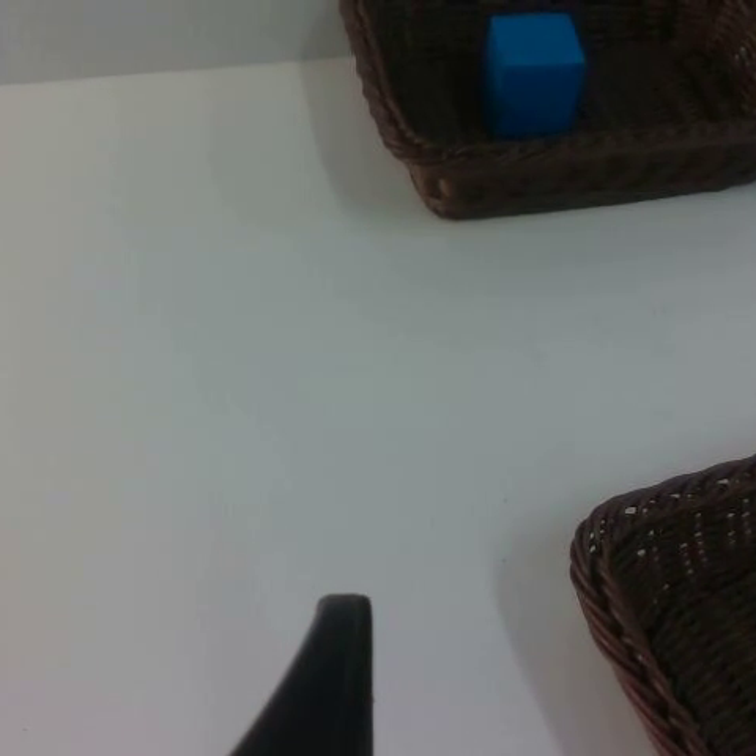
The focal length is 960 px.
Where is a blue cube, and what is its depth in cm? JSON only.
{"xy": [534, 63], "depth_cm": 56.7}
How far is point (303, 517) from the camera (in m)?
0.470
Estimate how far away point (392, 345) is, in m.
0.534
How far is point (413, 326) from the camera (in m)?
0.542
